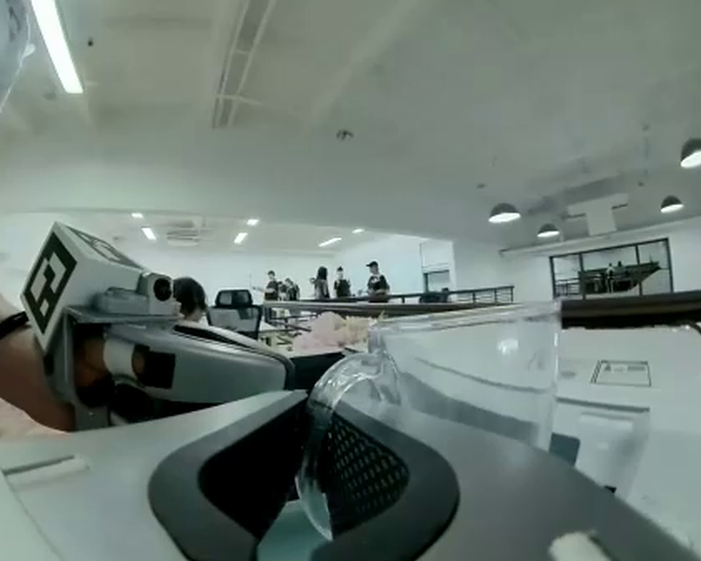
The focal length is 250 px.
Along the viewing direction, how far away is pixel (238, 202), in m? Format: JSON Answer: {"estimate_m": 3.08}
Say how far pixel (102, 178) is from pixel (238, 202). (in m) Format: JSON Answer: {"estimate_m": 1.84}
Distance, pixel (363, 220) to pixel (497, 67), in m? Format: JSON Answer: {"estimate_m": 2.92}
Of the two, pixel (340, 190) and pixel (102, 178), which one is farther back? Format: JSON Answer: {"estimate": "pixel (340, 190)"}
Ranking pixel (497, 67) and pixel (363, 220) by distance from the camera, which comes out farther? Format: JSON Answer: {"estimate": "pixel (363, 220)"}
Estimate the camera's range to pixel (162, 283). (in m) Format: JSON Answer: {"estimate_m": 0.18}
Is pixel (343, 109) nearer than 4 metres to the camera or not? Format: JSON Answer: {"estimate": true}
